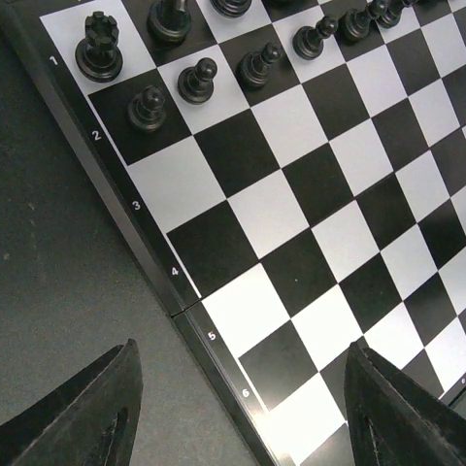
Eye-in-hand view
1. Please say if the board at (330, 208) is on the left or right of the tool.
To line up with the board at (330, 208), the gripper must shift right.
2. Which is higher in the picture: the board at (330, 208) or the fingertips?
The board at (330, 208) is higher in the picture.
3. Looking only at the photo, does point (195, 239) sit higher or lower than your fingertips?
Point (195, 239) is higher in the photo.
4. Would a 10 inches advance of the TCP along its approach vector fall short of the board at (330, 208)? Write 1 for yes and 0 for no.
0
